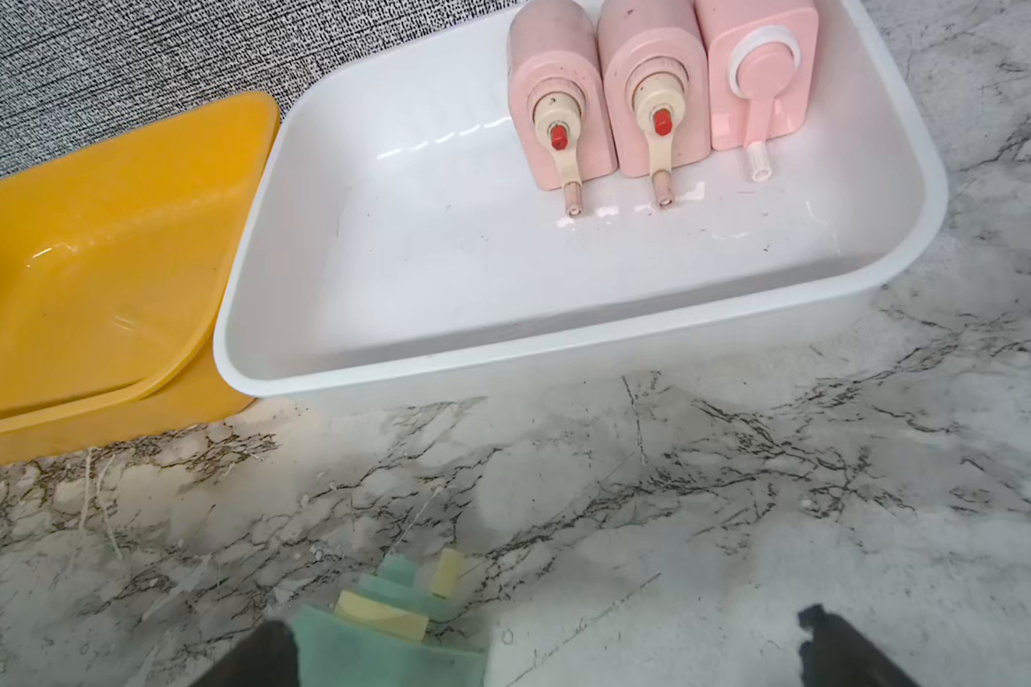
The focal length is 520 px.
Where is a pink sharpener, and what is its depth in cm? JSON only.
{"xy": [755, 3], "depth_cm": 26.6}
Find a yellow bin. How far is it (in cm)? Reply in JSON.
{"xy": [33, 347], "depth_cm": 45.8}
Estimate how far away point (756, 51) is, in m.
0.265
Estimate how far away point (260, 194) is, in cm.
33.2
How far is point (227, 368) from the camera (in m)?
0.273
